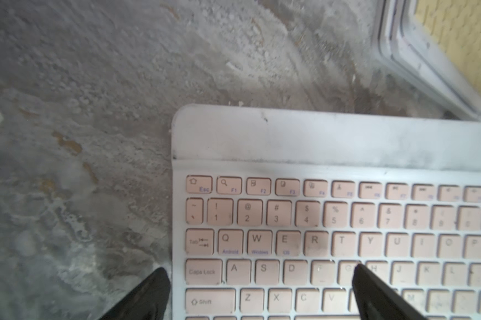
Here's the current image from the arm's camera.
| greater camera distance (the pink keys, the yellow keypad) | The yellow keypad. |
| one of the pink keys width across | 1.4 cm. |
